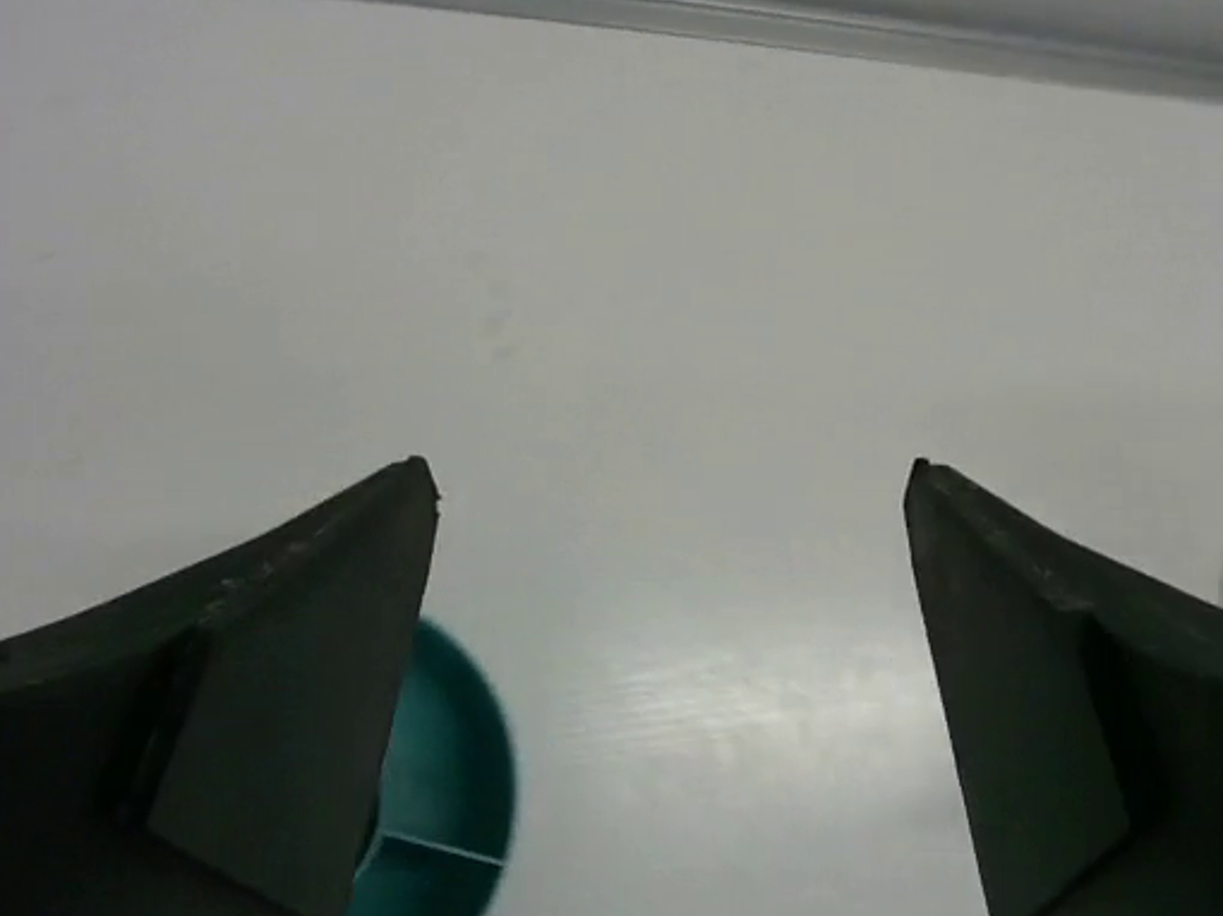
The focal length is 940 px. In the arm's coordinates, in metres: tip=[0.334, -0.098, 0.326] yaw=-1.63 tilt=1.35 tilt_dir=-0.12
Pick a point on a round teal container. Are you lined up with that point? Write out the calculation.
Round teal container: at (430, 866)
Going straight down, the gripper lands at: (516, 722)
Gap right in the picture ~ -0.031 m
Gap up in the picture ~ -0.058 m
Picture right, in the arm's axes = (cos(yaw), sin(yaw)) = (cos(-1.63), sin(-1.63)) = (-0.059, -0.998)
Picture up, in the arm's axes = (-sin(yaw), cos(yaw)) = (0.998, -0.059)
Move = gap right * picture right + gap up * picture up = -0.031 * (-0.059, -0.998) + (-0.058) * (0.998, -0.059) = (-0.056, 0.034) m
Goal = tip + move = (0.334, -0.098) + (-0.056, 0.034) = (0.278, -0.064) m
Distance to move = sqrt((-0.056)**2 + 0.034**2) = 0.066 m
Lined up (within 0.02 m)? 0.066 >= 0.02, so no
